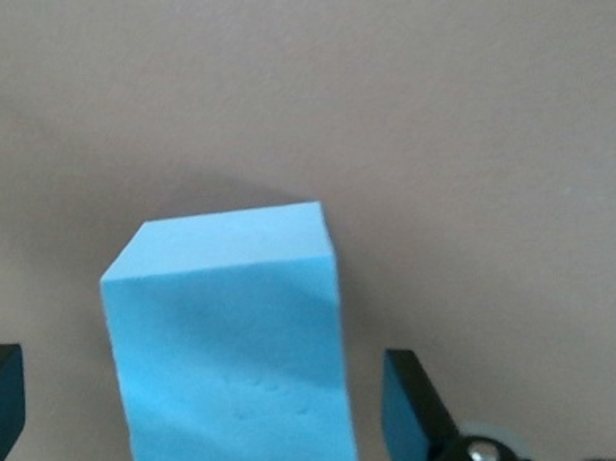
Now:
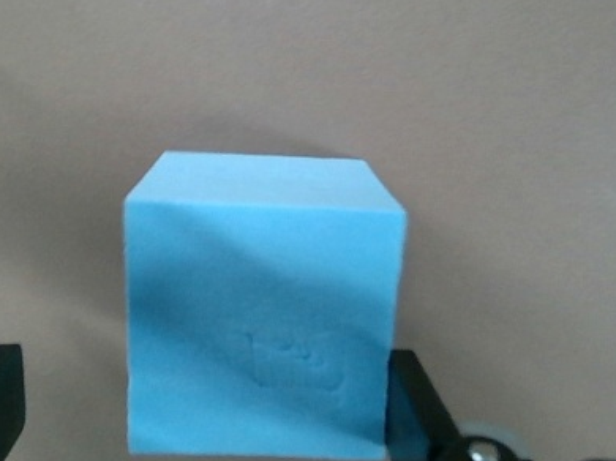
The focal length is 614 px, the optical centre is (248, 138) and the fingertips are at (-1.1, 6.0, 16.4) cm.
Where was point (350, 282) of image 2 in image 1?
[298, 320]
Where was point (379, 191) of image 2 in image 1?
[320, 236]
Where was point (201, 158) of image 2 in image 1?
[173, 225]
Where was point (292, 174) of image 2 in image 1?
[254, 227]
